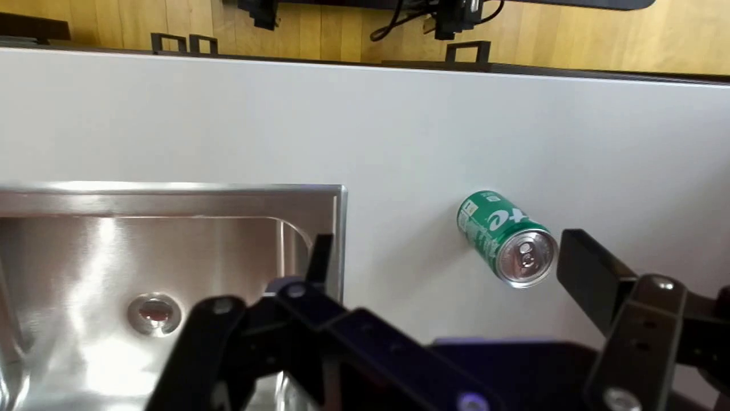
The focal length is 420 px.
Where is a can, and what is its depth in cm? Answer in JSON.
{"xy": [513, 241], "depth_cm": 34.3}
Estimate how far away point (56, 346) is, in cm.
54.8
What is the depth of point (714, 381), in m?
0.11
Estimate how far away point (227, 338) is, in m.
0.10
